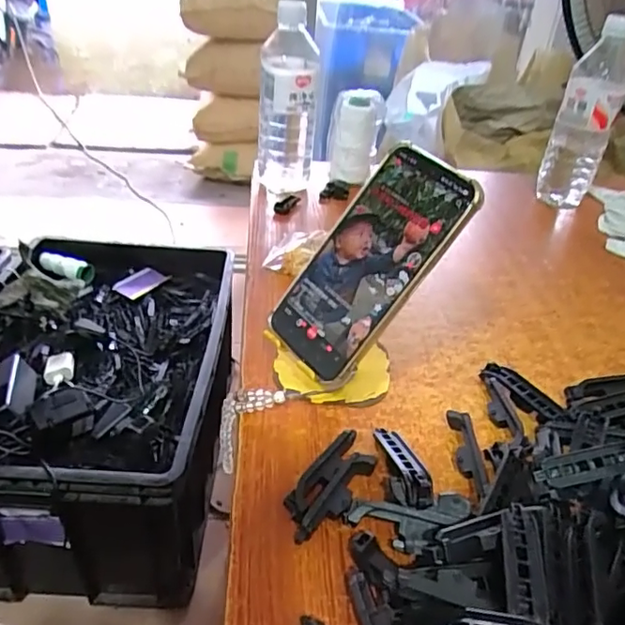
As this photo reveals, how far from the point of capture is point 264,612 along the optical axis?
0.952 ft

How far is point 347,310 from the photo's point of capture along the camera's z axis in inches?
15.47

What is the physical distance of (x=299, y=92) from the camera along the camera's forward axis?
653 mm

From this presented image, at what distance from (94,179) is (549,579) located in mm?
2248

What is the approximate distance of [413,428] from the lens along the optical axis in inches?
16.05

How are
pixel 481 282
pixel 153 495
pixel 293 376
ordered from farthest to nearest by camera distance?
pixel 153 495
pixel 481 282
pixel 293 376

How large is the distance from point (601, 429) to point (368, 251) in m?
0.20

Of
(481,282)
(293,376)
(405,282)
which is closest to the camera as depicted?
(405,282)

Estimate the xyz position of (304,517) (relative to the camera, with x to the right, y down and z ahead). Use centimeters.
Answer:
(-0.5, 11.7, 32.1)

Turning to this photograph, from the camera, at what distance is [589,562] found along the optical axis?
28.0cm

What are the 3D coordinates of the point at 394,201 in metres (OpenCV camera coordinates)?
(0.057, -0.078, 0.391)

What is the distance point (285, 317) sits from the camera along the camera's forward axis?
42.1cm

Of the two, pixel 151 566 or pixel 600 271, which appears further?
pixel 151 566

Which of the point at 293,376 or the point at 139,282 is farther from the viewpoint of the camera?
the point at 139,282

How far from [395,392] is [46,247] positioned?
95.7 cm

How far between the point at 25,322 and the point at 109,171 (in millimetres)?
1368

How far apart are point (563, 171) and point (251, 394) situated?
584 millimetres

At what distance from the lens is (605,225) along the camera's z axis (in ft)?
2.38

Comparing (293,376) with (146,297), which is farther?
(146,297)

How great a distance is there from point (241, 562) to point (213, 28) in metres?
2.21

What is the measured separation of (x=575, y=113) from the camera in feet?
2.31

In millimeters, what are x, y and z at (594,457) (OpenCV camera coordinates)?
(175, 90, 348)

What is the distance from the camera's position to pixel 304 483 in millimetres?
340
